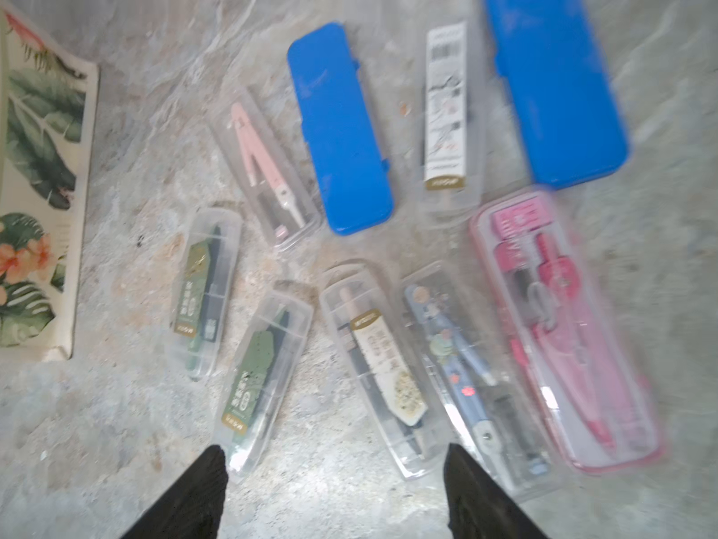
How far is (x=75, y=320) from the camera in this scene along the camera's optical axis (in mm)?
280

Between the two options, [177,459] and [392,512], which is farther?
[177,459]

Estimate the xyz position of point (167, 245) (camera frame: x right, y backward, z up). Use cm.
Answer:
(-18.1, -26.8, 2.1)

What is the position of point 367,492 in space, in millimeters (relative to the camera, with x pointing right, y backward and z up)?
(5, -204, -144)

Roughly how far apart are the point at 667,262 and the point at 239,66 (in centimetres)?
34.7

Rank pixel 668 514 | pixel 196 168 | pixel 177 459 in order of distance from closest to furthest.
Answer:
pixel 668 514 < pixel 177 459 < pixel 196 168

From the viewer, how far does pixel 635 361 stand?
18.9cm

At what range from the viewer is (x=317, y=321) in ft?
0.748

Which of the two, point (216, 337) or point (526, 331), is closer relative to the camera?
point (526, 331)

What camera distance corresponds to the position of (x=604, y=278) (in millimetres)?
199

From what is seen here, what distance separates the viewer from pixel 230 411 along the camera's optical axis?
0.756 ft

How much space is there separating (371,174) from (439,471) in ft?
0.635

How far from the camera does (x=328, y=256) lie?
0.234 meters

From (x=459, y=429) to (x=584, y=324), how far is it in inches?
3.79

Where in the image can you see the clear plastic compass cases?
[383,359]

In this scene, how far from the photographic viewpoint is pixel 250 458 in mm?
223

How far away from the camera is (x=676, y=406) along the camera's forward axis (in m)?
0.183

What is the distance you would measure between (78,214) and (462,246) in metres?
0.380
